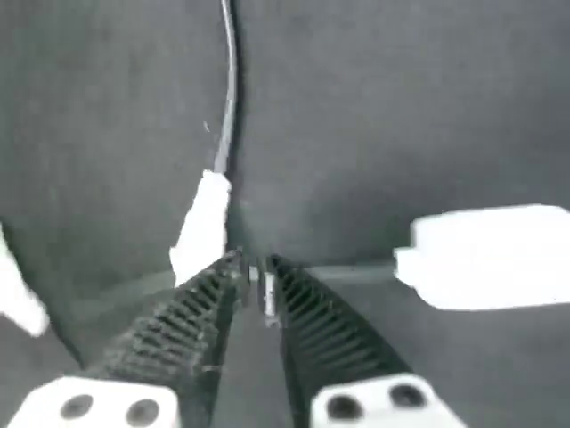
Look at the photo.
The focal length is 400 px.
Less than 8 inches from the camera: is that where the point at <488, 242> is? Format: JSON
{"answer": true}

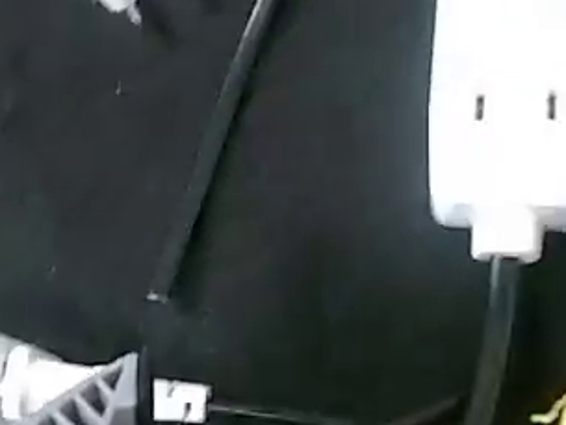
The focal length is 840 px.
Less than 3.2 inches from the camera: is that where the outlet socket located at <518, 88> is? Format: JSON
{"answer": false}

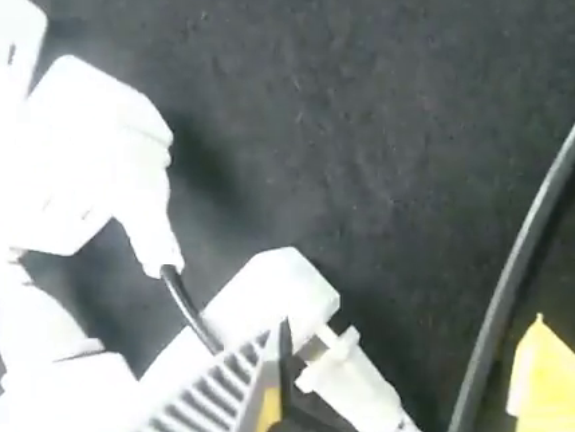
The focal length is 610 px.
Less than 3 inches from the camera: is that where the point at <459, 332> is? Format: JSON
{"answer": false}

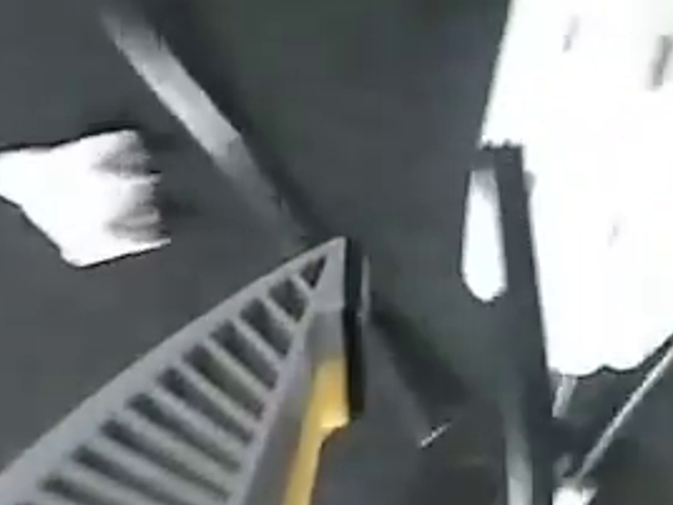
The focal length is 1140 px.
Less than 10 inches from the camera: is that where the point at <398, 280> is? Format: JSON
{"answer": true}

